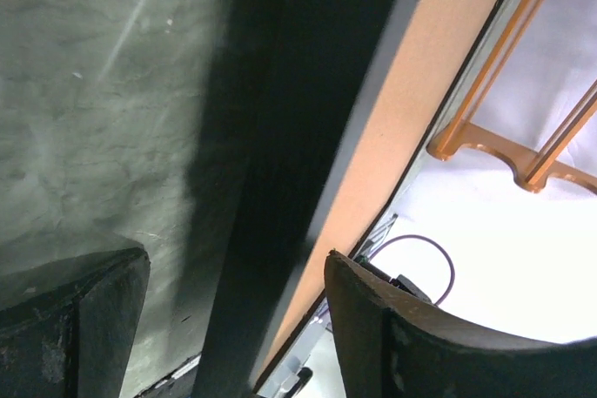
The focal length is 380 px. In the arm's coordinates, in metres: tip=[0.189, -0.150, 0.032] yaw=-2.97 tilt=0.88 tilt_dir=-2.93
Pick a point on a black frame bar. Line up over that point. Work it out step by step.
Black frame bar: at (339, 39)
Where the gripper would land: (232, 255)
Offset right in the image ~ 0.026 m
Offset up in the image ~ 0.082 m
Image right, in the arm's axes = (cos(yaw), sin(yaw)) = (cos(-2.97), sin(-2.97)) = (-0.985, -0.171)
Image up, in the arm's axes = (-sin(yaw), cos(yaw)) = (0.171, -0.985)
Move = offset right * image right + offset up * image up = 0.026 * (-0.985, -0.171) + 0.082 * (0.171, -0.985) = (-0.012, -0.085) m
New position = tip + move = (0.189, -0.150) + (-0.012, -0.085) = (0.177, -0.235) m
Length of the move = sqrt((-0.012)**2 + (-0.085)**2) = 0.086 m
Lined up already (within 0.02 m)? 0.086 >= 0.02, so no
